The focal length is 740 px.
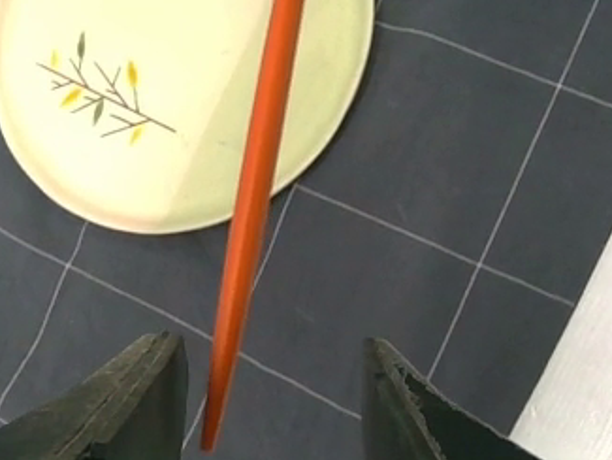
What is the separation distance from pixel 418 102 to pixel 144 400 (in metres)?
0.271

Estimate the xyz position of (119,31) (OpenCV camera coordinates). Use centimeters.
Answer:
(-9.8, -10.4, 38.9)

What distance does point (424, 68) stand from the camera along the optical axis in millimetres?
352

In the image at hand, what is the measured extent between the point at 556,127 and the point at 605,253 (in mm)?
61

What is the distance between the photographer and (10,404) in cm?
37.9

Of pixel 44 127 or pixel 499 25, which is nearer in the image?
pixel 499 25

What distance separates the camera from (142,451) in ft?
0.340

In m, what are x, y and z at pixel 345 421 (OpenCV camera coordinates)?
(0.018, 0.090, 0.342)

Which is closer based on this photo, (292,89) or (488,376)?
(488,376)

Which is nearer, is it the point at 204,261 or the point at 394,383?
the point at 394,383

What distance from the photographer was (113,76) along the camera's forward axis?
0.386 meters

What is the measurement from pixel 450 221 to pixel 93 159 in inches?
7.27

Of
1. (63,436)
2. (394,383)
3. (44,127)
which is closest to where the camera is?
(63,436)

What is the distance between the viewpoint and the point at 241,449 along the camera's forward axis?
351 millimetres

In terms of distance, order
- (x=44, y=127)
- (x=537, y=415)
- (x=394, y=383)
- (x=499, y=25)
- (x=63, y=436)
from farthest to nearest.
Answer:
(x=44, y=127), (x=499, y=25), (x=537, y=415), (x=394, y=383), (x=63, y=436)

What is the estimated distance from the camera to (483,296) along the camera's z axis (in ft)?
1.101

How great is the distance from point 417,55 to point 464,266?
102 millimetres

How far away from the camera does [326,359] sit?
34.8 centimetres

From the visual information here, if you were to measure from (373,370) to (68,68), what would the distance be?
324 mm

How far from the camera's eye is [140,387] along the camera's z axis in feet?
0.351

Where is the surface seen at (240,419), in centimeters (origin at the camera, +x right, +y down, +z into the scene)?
(-3.2, 9.2, 35.3)

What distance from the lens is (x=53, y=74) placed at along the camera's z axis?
395 mm

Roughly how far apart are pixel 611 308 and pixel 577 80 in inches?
4.06
